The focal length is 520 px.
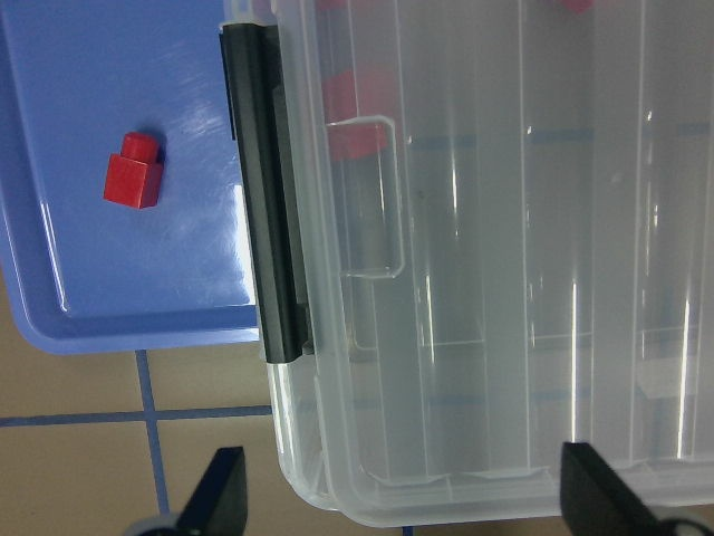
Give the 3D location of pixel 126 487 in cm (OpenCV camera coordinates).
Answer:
(-22.7, 21.1, 50.1)

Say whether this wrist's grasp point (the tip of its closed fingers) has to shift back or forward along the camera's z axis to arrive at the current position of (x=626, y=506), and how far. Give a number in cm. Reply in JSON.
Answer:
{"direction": "back", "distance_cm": 4.9}

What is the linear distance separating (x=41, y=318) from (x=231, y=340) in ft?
0.535

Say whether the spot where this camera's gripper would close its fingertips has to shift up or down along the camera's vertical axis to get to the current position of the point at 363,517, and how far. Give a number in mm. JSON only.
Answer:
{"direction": "down", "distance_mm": 92}

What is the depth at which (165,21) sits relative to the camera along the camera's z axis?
1.329 feet

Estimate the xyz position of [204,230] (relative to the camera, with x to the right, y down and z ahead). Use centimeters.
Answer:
(-13.3, -3.4, 44.3)

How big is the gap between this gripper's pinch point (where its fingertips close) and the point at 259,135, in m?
0.170

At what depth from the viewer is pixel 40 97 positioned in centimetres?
41.8

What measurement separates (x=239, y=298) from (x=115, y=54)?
8.68 inches

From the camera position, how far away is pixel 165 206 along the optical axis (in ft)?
1.438

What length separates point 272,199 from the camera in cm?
26.5

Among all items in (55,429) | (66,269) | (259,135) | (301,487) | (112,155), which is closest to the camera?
(259,135)

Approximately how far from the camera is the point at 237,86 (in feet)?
0.830

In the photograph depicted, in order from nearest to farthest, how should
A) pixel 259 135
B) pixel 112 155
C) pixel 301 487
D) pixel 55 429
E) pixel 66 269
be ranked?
1. pixel 259 135
2. pixel 301 487
3. pixel 112 155
4. pixel 66 269
5. pixel 55 429

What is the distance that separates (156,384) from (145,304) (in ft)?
0.254

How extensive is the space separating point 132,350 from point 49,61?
0.249m

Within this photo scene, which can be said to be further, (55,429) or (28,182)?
(55,429)

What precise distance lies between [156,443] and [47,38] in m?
0.362

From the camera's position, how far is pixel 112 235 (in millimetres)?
444

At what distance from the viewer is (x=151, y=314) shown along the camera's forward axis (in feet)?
1.504

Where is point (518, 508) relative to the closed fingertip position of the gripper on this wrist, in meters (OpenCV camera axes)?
(0.082, 0.084, 0.147)

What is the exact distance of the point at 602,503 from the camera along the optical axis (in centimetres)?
11.9

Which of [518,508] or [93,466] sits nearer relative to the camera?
[518,508]

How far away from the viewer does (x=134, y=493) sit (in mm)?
503

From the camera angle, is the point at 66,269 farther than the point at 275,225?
Yes

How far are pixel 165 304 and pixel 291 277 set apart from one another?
227 mm

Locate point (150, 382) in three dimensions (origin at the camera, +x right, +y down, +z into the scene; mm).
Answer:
(-193, 103, 476)
